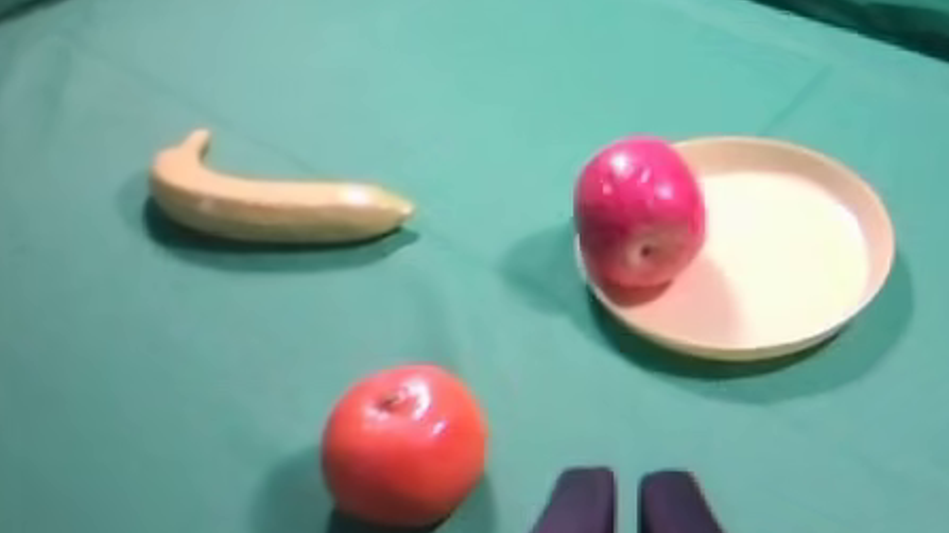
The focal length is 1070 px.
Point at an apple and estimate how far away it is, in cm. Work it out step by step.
Position in the image: (635, 198)
Edges: (623, 140), (655, 286)
Apparent size = sqrt((655 - 623)**2 + (286 - 140)**2) = 149 px
Real size ~ 8.2 cm
Depth = focal length * real size / apparent size = 1070 * 8.2 / 149 = 58.9 cm
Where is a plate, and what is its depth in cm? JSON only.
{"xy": [797, 255], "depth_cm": 63.6}
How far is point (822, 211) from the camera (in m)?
0.664
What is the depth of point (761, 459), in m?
0.530
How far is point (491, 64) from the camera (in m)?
0.807
